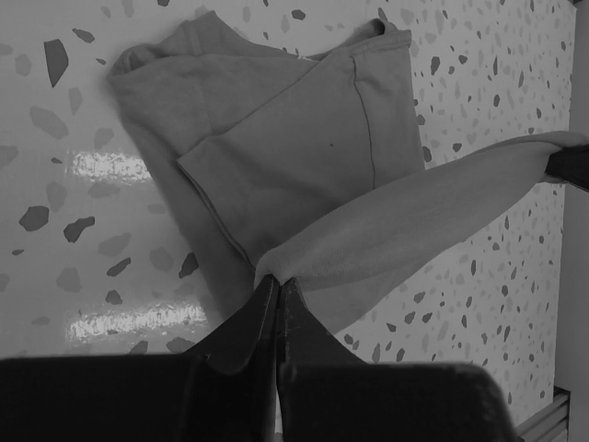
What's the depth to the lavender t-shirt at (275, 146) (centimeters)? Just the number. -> 29.0
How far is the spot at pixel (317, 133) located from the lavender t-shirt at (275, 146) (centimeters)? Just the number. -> 4.6
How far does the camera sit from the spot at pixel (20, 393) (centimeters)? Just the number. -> 3.1
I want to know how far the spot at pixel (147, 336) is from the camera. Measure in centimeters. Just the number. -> 24.1
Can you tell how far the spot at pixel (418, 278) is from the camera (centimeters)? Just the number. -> 40.5
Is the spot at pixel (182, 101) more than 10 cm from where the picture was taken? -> yep
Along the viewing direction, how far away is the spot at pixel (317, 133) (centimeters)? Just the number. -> 31.3
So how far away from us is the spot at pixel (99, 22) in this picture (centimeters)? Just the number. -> 21.6
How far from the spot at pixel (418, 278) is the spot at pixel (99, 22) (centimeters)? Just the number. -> 36.7
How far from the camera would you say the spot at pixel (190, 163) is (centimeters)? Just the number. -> 24.8
